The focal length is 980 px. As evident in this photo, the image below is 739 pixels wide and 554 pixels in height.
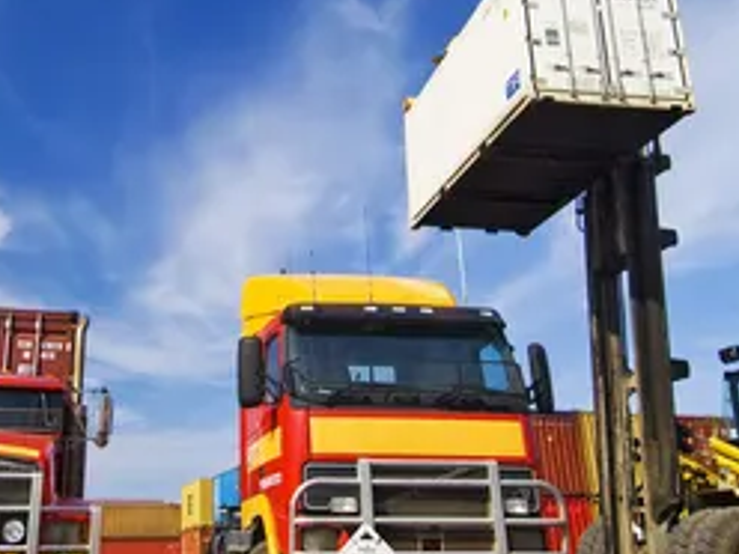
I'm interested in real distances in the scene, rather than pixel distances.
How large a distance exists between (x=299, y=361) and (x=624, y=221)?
21.5 feet

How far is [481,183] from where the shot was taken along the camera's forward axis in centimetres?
1408

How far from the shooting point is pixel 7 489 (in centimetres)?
917

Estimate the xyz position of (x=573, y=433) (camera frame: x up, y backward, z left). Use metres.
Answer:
(-4.13, -28.25, -5.36)

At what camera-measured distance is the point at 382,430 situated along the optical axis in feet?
27.3

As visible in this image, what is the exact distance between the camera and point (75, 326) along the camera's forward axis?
565 inches

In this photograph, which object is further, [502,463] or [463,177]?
[463,177]

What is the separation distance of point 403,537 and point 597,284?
23.4 ft

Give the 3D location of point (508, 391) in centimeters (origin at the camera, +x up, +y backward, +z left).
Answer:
(-98, -903, -117)

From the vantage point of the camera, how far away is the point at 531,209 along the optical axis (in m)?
15.2

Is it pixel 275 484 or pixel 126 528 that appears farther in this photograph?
pixel 126 528

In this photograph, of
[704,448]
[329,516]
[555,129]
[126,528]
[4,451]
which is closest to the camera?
[329,516]

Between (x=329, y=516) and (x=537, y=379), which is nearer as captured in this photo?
(x=329, y=516)

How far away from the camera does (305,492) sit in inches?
311

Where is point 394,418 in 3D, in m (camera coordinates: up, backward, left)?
(-1.15, -8.40, -0.18)

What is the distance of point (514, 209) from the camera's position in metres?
15.1

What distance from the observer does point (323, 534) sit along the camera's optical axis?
799 cm

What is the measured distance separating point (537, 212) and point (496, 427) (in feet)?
23.3

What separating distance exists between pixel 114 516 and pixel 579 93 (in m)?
33.9

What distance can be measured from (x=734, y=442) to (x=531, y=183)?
4556 millimetres

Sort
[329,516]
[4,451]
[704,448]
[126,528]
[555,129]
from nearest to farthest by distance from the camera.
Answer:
[329,516], [4,451], [555,129], [704,448], [126,528]

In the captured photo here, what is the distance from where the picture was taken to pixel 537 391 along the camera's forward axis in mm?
9463

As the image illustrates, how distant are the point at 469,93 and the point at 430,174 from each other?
5.99 feet
